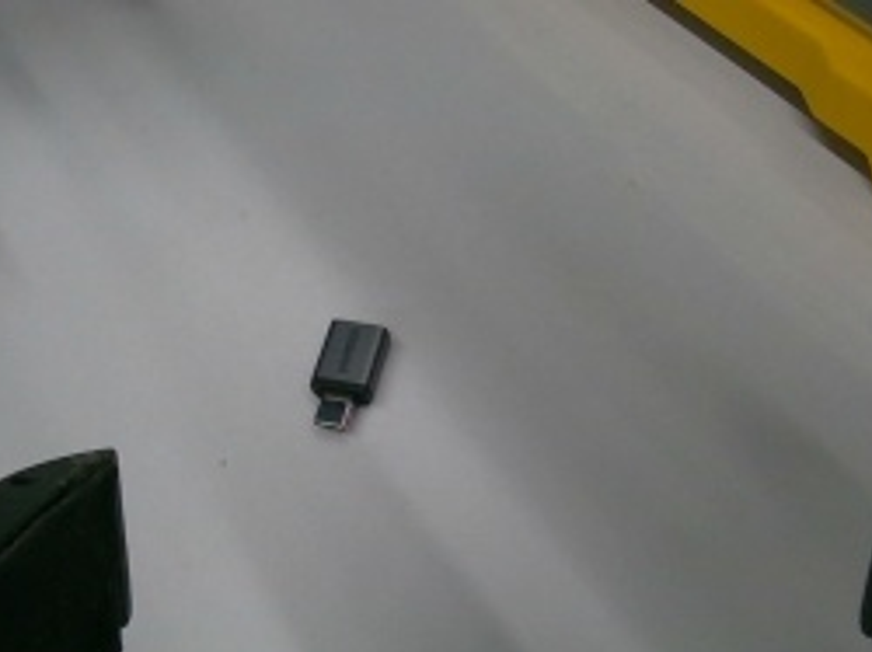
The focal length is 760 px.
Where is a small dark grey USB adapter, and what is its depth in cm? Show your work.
Location: (354, 350)
Edges: (331, 426), (361, 326)
Size in pixels = √((361 − 331)² + (426 − 326)²) = 104 px
Physical size ≈ 2.5 cm
Distance from the camera = focal length × physical size ÷ size in pixels = 760 × 2.5 ÷ 104 = 18.3 cm
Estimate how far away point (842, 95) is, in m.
0.180
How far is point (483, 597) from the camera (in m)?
0.158
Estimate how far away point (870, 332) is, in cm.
17.4
